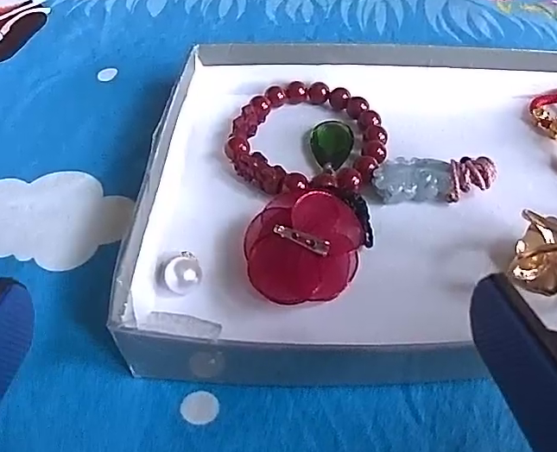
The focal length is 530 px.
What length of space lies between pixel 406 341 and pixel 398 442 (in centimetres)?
3.8

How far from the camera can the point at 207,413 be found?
6.66 inches

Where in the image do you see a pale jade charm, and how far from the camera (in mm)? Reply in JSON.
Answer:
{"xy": [414, 181], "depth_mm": 223}

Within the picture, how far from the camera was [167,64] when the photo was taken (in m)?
0.31

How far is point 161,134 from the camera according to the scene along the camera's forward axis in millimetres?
214

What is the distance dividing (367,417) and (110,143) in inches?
7.19

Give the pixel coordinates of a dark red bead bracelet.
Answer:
[306,136]

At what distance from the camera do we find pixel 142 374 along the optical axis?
174mm

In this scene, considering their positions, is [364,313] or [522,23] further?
[522,23]

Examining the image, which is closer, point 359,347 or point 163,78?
point 359,347

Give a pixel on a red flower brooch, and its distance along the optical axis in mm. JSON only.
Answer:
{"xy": [298, 253], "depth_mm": 185}

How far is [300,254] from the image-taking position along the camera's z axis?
0.18m

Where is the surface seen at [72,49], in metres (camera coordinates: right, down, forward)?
(-0.141, -0.117, 0.330)

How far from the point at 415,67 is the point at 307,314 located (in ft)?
0.51

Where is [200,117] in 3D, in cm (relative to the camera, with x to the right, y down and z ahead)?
(-3.8, -5.3, 25.5)

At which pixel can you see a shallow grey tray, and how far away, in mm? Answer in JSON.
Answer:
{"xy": [160, 348], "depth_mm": 155}

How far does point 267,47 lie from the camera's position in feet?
0.88

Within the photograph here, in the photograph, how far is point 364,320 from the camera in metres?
0.19

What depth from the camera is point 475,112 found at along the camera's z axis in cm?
26.8

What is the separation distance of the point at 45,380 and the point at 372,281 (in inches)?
4.96

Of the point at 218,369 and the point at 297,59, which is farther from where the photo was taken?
the point at 297,59
